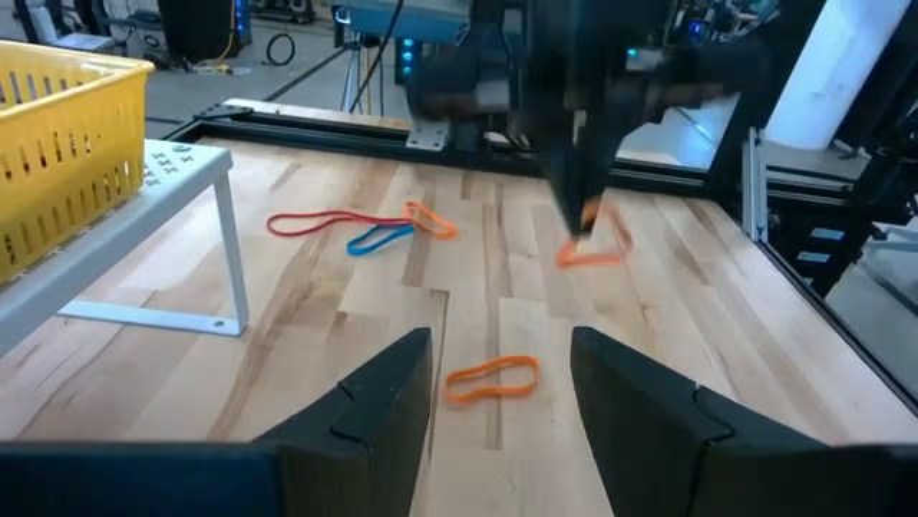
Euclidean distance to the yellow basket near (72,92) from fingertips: 17.9 cm
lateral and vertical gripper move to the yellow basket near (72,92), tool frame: left: 15.0 cm, then up: 5.6 cm
